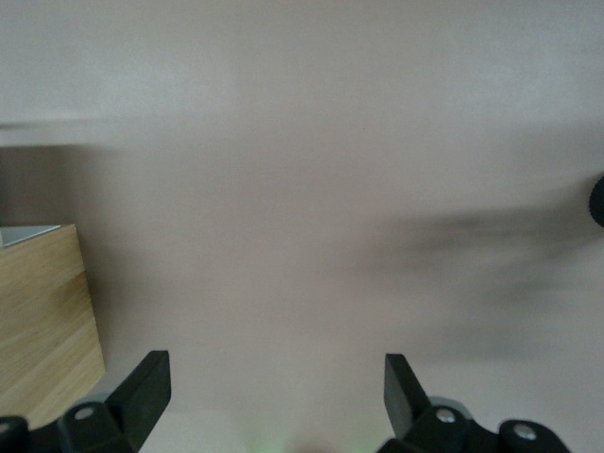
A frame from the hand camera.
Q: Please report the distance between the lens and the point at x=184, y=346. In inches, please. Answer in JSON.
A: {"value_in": 23.1}
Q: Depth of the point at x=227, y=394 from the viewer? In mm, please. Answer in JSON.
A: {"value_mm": 609}
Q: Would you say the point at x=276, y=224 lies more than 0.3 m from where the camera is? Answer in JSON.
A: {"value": true}
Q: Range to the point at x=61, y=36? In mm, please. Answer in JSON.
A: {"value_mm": 474}
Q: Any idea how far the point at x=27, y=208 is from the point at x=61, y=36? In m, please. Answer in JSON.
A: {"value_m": 0.248}
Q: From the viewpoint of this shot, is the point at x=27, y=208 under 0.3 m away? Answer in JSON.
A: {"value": false}
